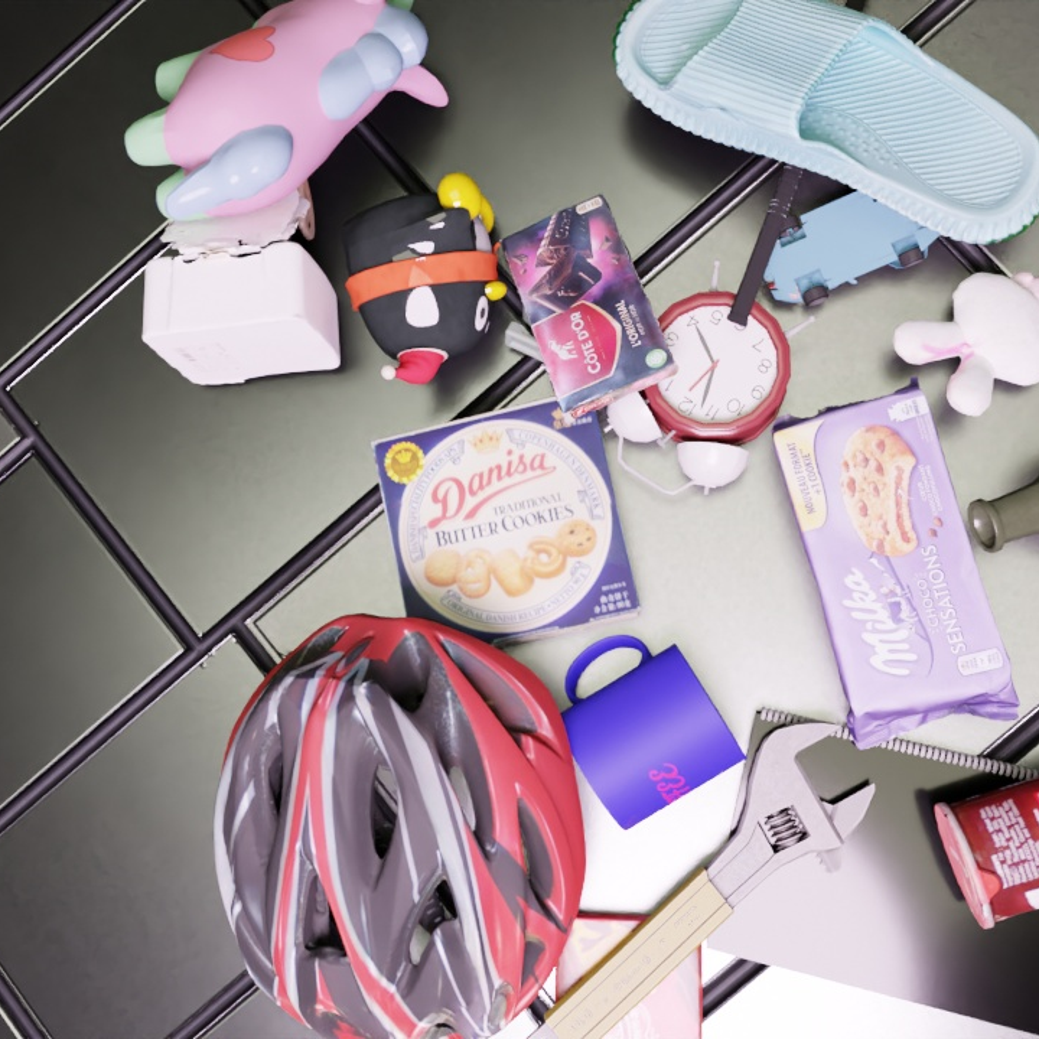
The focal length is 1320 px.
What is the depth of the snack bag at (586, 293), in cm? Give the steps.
Opposite edges: (547, 217), (621, 396)
Physical span: about 12.0 cm
Span in the image = sqrt((621 - 547)^2 + (396 - 217)^2) = 194 px
Distance = focal length * physical span / span in the image = 1320 * 12.0 / 194 = 81.6 cm
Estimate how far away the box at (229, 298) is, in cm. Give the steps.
Opposite edges: (303, 186), (303, 372)
Physical span: about 11.9 cm
Span in the image = 372 - 186 = 186 px
Distance = focal length * physical span / span in the image = 1320 * 11.9 / 186 = 84.5 cm
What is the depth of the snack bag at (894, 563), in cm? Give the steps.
Opposite edges: (852, 404), (936, 720)
Physical span: about 19.4 cm
Span in the image = sqrt((936 - 852)^2 + (720 - 404)^2) = 327 px
Distance = focal length * physical span / span in the image = 1320 * 19.4 / 327 = 78.3 cm
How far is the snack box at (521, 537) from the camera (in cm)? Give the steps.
Opposite edges: (484, 413), (533, 639)
Physical span: about 14.5 cm
Span in the image = sqrt((533 - 484)^2 + (639 - 413)^2) = 231 px
Distance = focal length * physical span / span in the image = 1320 * 14.5 / 231 = 82.9 cm
